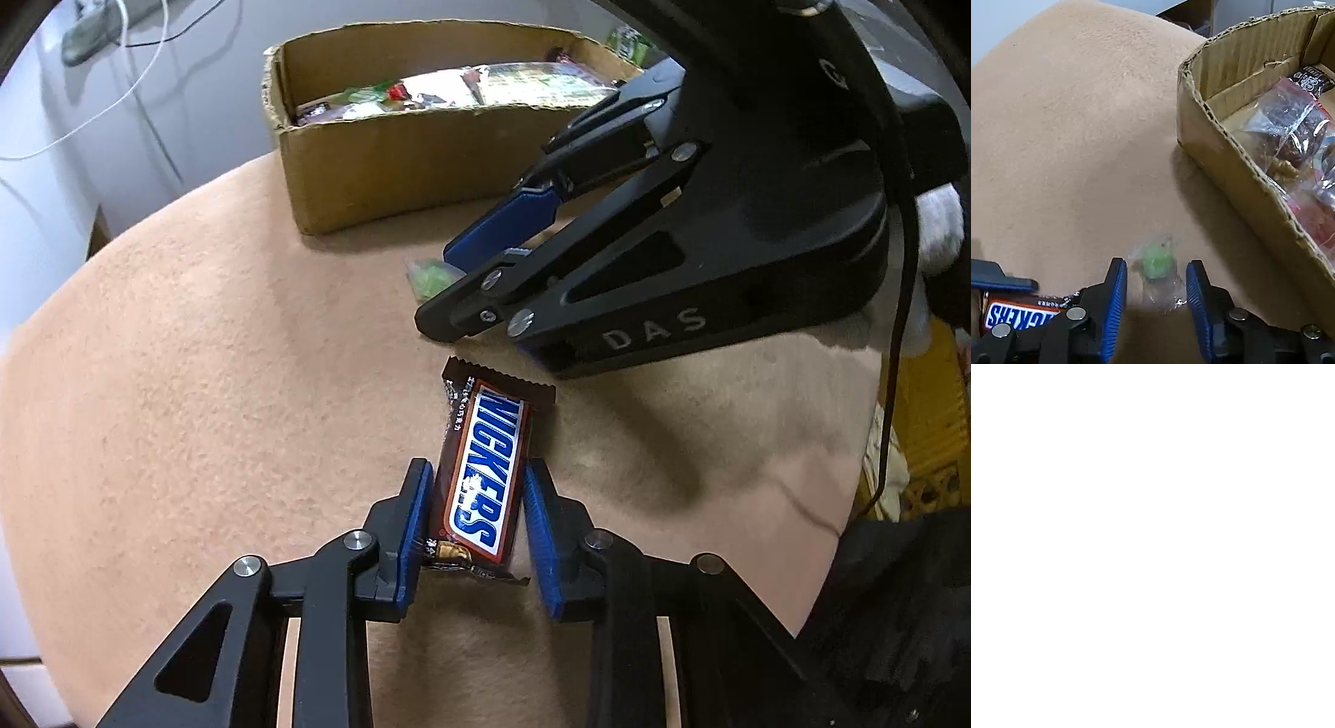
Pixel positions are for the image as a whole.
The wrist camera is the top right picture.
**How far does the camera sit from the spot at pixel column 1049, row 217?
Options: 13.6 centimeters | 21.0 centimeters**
13.6 centimeters

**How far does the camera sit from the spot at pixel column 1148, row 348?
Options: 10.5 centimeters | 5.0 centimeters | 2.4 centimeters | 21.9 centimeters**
10.5 centimeters

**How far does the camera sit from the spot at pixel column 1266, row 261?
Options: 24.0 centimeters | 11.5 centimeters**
11.5 centimeters

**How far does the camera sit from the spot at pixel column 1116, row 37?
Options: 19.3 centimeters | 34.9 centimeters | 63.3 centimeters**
19.3 centimeters

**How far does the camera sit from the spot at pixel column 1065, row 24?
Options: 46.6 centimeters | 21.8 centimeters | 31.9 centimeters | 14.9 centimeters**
21.8 centimeters

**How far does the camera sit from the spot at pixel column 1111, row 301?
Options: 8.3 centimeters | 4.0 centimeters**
8.3 centimeters

